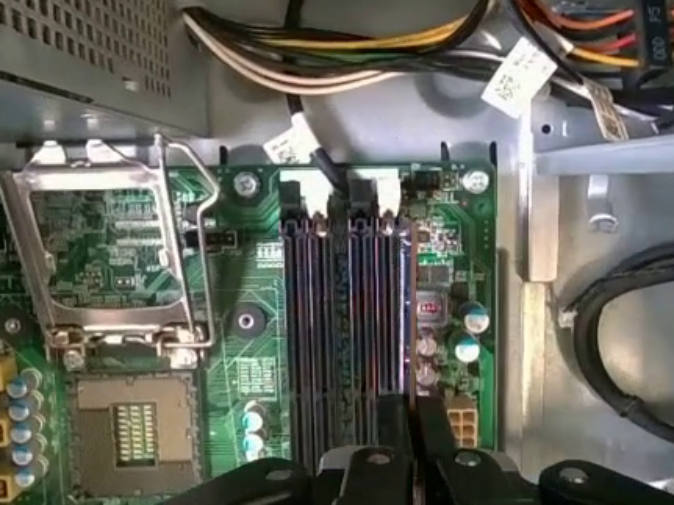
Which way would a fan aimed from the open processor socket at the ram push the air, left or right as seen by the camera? right
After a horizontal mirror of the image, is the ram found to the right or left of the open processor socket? left
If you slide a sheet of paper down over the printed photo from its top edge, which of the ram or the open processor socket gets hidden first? the ram
